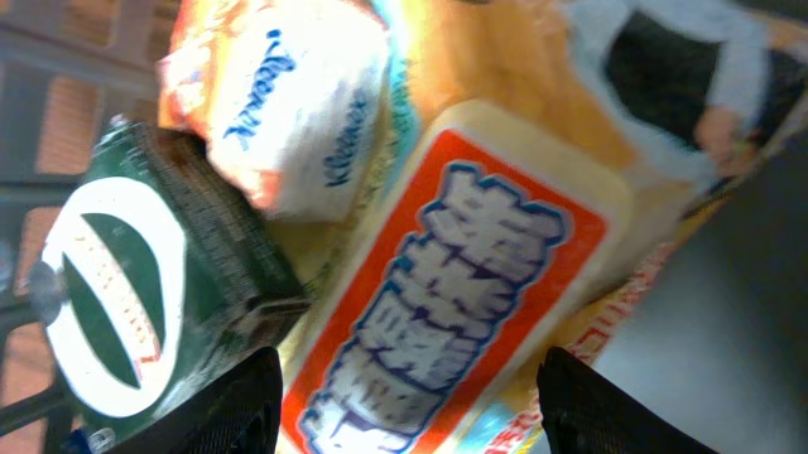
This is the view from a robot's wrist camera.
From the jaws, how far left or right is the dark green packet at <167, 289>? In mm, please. left: 49 millimeters
